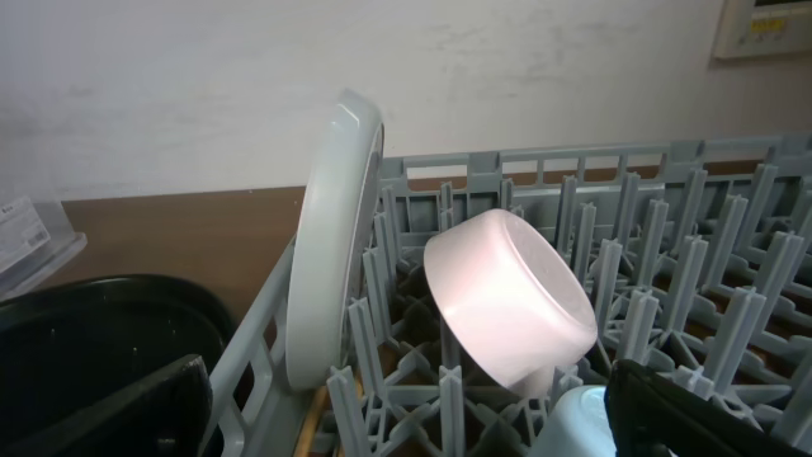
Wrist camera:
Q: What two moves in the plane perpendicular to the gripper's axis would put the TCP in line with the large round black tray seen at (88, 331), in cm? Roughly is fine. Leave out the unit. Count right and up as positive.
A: -30, -18
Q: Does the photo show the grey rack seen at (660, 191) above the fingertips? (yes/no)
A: yes
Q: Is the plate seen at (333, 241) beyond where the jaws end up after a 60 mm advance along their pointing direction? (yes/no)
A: yes
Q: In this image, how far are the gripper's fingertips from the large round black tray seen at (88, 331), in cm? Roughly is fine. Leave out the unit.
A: 43
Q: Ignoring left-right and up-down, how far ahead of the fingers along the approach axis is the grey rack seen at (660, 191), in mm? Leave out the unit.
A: 312
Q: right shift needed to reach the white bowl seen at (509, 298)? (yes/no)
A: yes
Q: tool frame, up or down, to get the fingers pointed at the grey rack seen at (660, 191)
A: down
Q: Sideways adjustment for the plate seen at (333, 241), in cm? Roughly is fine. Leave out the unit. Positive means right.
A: -3
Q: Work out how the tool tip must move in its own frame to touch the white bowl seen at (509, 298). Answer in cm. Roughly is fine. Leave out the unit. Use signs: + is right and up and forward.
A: +5, -5, +11
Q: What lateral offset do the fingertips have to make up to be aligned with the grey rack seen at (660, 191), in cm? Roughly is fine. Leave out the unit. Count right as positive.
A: +25
